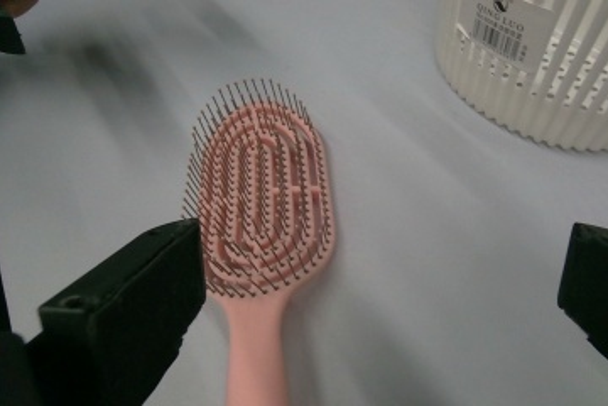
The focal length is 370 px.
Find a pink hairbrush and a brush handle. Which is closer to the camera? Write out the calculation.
Pink hairbrush: pixel (259, 198), depth ≈ 18.7 cm
Brush handle: pixel (255, 361), depth ≈ 13.5 cm
Compare the depths: 13.5 < 18.7
Closer to the camera: brush handle
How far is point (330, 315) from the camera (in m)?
0.164
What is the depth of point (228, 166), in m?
0.200
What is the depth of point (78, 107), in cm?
26.1
